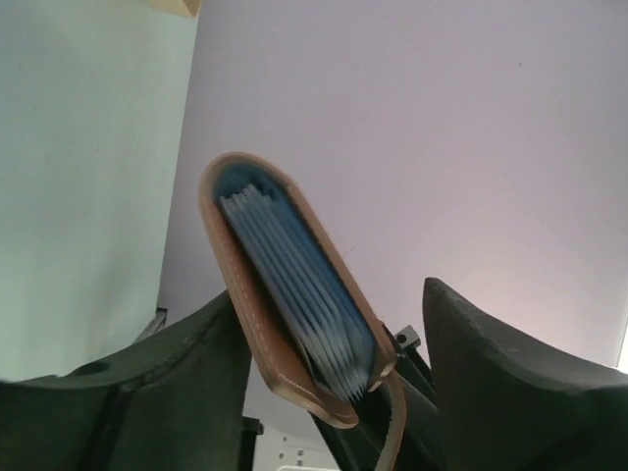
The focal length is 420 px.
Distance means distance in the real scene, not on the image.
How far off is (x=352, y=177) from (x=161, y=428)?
68.7cm

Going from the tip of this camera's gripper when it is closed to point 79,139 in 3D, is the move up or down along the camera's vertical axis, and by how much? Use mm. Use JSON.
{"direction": "up", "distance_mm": 83}

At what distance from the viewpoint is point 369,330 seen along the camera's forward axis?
0.359 feet

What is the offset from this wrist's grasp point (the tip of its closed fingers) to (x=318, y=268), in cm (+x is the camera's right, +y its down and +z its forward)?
(-0.8, -1.0, -3.7)

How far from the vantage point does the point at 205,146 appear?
0.705 meters

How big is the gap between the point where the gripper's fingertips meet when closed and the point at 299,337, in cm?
4.5

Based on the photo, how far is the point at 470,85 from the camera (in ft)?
2.436

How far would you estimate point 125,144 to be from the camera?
38.7 centimetres

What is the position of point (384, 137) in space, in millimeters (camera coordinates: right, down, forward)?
(125, -172, 737)

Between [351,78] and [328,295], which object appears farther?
[351,78]

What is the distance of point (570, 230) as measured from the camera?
0.798 metres

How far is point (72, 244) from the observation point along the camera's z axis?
0.313 metres

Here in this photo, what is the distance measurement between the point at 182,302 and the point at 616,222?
85.3cm

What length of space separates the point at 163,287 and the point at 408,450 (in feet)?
1.960

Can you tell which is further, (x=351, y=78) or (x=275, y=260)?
(x=351, y=78)

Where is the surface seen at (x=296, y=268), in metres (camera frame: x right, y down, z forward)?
(-0.004, 0.009, 0.111)

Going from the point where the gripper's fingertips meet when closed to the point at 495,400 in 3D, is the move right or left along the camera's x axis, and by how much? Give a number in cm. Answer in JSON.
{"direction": "right", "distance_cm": 2.5}

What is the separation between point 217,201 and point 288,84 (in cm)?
64.0

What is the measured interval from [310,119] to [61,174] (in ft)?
1.625

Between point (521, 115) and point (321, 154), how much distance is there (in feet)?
1.264

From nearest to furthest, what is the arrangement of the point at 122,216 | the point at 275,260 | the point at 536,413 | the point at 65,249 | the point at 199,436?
the point at 536,413 → the point at 199,436 → the point at 275,260 → the point at 65,249 → the point at 122,216

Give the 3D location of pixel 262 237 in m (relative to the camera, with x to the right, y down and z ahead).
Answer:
(-0.013, 0.001, 0.112)

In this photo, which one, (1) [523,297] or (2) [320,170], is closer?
(2) [320,170]

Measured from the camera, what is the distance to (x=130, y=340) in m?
0.526

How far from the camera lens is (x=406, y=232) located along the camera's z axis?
761 millimetres

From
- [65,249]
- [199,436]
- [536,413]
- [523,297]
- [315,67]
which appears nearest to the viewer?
[536,413]

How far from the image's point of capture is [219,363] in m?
0.104
